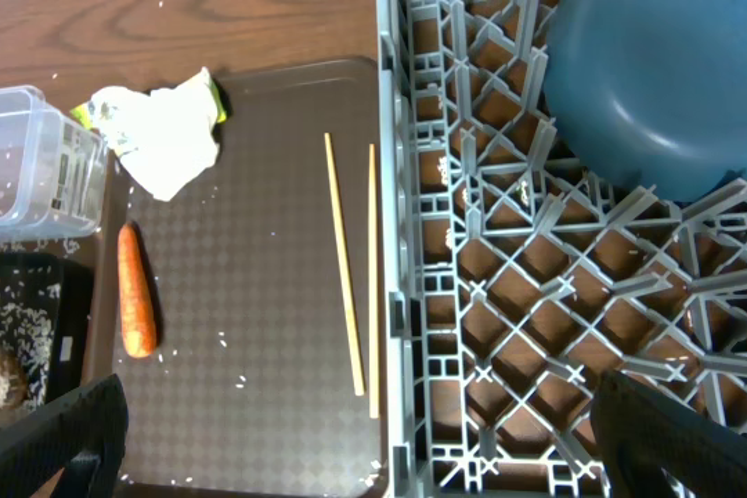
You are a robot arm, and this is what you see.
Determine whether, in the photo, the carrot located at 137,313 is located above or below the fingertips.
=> In the photo, the carrot located at 137,313 is above the fingertips.
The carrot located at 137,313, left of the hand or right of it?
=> I'm going with left.
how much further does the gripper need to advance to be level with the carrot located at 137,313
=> 28.3 centimetres.
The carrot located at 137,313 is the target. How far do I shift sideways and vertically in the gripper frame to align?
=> Move 21.6 centimetres left and 16.1 centimetres down.
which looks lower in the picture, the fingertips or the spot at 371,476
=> The spot at 371,476 is lower in the picture.
